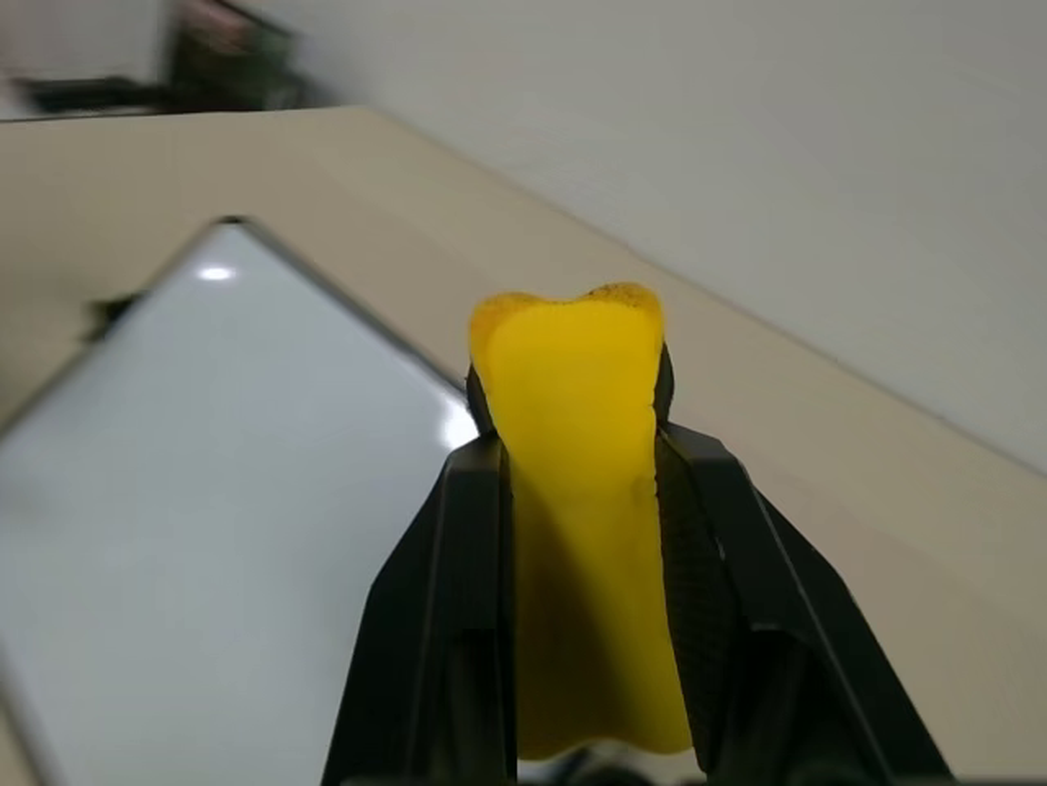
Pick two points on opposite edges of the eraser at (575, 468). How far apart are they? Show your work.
Actual span: about 6.1 cm
Opposite edges: (564, 300), (593, 738)
Span in the image = sqrt((593 - 564)^2 + (738 - 300)^2) = 439 px
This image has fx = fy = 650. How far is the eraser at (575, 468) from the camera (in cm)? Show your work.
Distance = focal length * actual span / span in the image = 650 * 6.1 / 439 = 9.0 cm
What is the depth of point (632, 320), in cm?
9.5
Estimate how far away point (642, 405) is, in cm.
9.3
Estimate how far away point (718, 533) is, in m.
0.068
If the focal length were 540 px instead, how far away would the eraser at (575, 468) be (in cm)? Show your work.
Distance = focal length * actual span / span in the image = 540 * 6.1 / 439 = 7.5 cm
